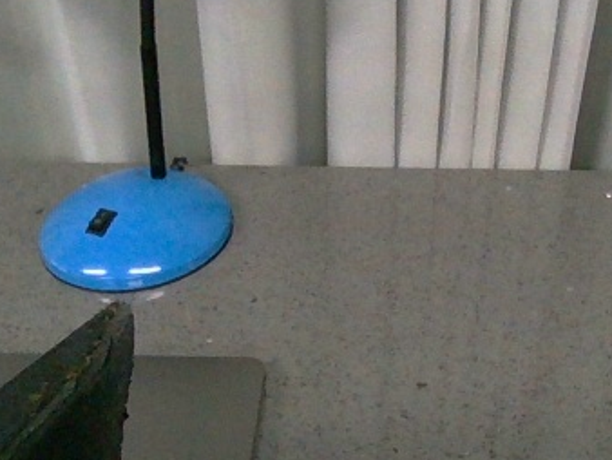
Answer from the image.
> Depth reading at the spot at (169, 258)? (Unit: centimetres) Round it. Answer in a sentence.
The scene depth at the spot at (169, 258) is 51 centimeters.
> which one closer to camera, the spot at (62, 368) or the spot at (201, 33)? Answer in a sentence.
From the camera's viewpoint, the closer of the spot at (62, 368) and the spot at (201, 33) is the spot at (62, 368).
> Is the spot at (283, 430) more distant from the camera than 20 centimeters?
yes
